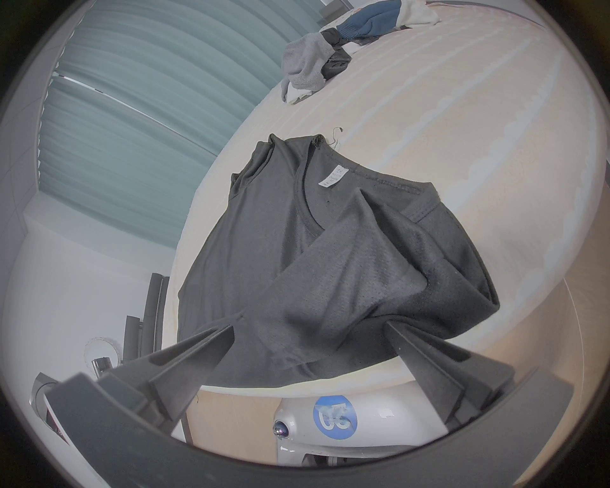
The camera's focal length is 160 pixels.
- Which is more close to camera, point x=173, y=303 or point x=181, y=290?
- point x=181, y=290
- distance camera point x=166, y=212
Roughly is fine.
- 1643 mm
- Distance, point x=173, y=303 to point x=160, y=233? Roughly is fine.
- 2003 mm
